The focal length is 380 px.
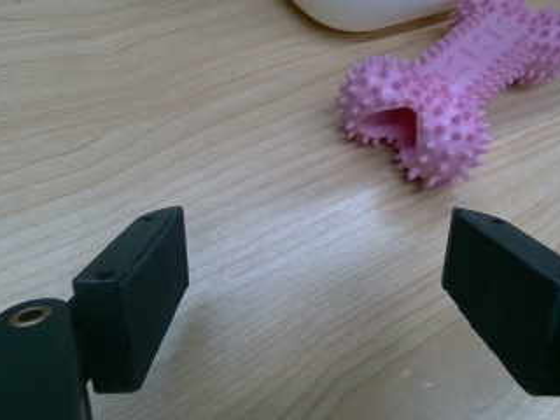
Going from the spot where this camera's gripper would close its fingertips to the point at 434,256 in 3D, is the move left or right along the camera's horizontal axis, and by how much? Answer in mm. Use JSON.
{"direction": "right", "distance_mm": 44}

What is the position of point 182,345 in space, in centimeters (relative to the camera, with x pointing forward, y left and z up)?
(11.0, 2.8, -3.9)

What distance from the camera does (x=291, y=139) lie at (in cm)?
15.4

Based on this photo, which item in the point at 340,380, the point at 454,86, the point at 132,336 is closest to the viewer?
the point at 132,336

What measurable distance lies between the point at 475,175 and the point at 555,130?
0.175ft

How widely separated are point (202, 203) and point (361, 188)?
59mm

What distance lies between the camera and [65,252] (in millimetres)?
121

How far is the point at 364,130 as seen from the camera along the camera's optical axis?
0.480 ft

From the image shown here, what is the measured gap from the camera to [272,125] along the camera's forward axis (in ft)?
0.51

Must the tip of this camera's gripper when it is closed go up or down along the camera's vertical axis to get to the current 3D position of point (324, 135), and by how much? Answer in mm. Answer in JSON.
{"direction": "up", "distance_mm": 38}

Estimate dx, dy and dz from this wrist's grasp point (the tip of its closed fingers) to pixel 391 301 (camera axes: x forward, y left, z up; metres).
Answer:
(0.008, -0.026, -0.022)

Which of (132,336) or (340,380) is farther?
(340,380)

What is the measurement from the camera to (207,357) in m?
0.11

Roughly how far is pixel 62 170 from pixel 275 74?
0.320ft

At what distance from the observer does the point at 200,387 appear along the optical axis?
0.10 metres

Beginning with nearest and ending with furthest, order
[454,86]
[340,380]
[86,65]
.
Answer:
[340,380] < [454,86] < [86,65]

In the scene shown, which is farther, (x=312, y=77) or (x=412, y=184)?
(x=312, y=77)

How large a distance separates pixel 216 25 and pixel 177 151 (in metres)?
0.08

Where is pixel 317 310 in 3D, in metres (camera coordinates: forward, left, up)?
(0.118, -0.012, -0.031)

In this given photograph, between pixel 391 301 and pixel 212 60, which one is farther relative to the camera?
pixel 212 60

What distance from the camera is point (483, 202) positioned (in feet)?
0.47

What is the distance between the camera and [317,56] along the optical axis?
183 millimetres

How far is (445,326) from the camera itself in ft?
0.39

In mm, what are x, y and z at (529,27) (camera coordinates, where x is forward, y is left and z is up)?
(160, -106, 78)

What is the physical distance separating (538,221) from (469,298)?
0.256 feet

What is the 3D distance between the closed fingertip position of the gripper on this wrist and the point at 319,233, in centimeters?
1.9

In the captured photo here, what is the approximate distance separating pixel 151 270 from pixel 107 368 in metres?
0.02
